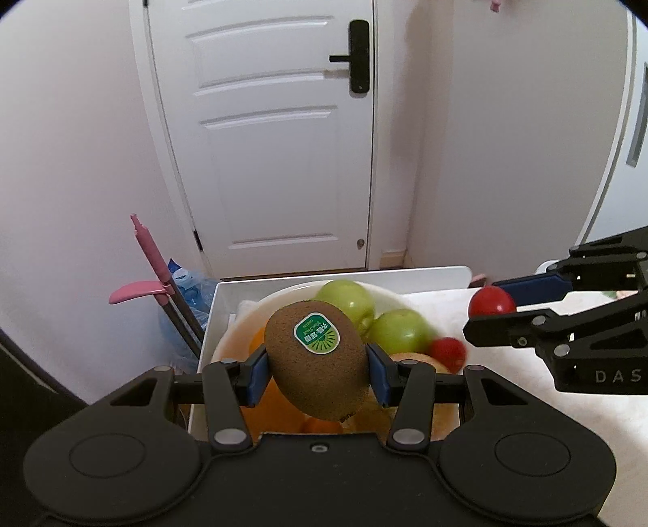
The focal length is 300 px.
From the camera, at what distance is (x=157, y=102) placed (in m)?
0.817

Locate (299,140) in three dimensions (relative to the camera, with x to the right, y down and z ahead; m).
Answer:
(-0.072, -0.511, 1.006)

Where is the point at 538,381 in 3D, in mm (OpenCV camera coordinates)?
(216, 98, 227)

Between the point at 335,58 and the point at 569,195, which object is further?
the point at 335,58

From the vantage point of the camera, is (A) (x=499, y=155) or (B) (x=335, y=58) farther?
(B) (x=335, y=58)

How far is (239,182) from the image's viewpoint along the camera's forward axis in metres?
1.103

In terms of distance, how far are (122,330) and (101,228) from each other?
301mm

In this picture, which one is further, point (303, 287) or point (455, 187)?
point (455, 187)

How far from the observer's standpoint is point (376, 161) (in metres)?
1.081

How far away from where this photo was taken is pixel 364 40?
74.0 centimetres

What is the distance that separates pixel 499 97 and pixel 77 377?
1.175m

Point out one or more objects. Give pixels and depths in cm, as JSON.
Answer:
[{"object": "white counter", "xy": [499, 378], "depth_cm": 8.2}, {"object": "round white bowl", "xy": [259, 310], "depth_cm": 26.5}, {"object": "white panelled door", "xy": [279, 133], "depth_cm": 98.3}, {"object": "green oval sticker", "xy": [316, 332], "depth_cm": 12.9}, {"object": "fuzzy brown kiwi", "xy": [318, 358], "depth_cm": 12.2}, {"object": "black lever lock", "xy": [358, 56], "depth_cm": 78.1}]

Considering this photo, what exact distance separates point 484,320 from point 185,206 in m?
1.242

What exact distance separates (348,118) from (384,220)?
48.5 centimetres

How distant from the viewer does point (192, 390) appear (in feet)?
0.302

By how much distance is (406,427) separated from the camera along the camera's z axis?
0.210 feet

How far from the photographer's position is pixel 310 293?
11.19 inches

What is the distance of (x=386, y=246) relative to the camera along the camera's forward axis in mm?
1384
